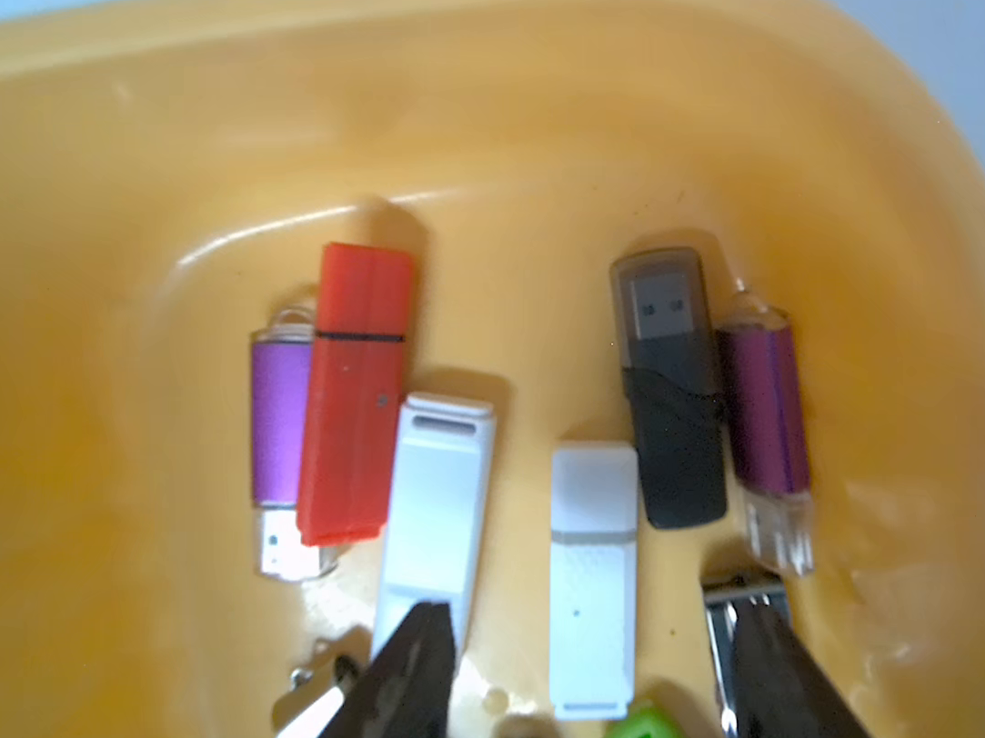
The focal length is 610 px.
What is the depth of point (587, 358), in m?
0.131
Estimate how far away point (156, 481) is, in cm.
13.0
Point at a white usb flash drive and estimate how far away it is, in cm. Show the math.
Location: (591, 576)
Endpoints: (593, 441), (593, 720)
Span in the image = 720 − 441 = 279 px
Real span ≈ 5.6 cm
Distance = focal length × real span ÷ span in the image = 610 × 5.6 ÷ 279 = 12.2 cm
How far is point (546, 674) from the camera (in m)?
0.135
